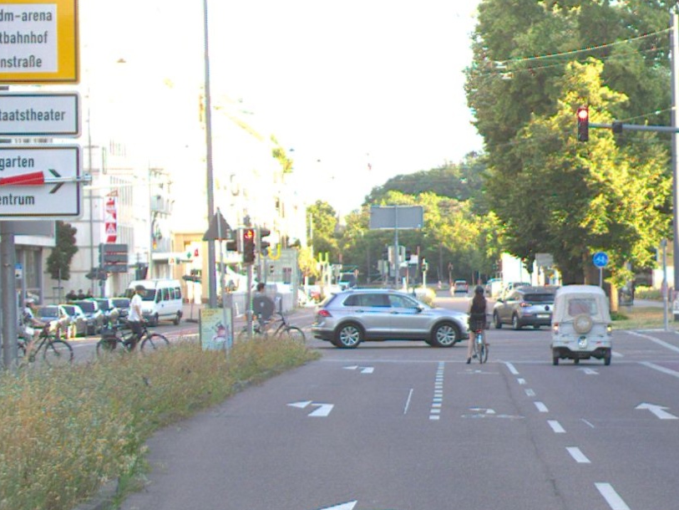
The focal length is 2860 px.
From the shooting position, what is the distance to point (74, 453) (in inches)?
706

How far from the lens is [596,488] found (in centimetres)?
2137

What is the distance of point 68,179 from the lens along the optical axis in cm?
3068

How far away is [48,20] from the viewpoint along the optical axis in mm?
30719

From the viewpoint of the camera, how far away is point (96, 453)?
18.3m

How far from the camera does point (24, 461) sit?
54.8 feet

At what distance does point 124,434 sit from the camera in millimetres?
19959

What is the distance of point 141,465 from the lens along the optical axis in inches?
864
